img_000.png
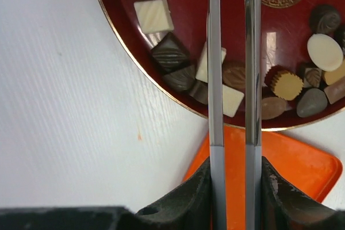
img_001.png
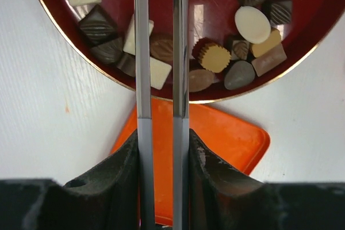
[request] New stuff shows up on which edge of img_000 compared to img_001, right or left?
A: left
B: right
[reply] A: left
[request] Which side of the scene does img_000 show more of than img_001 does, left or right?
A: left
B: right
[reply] A: left
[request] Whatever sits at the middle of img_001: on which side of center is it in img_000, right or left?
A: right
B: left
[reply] A: right
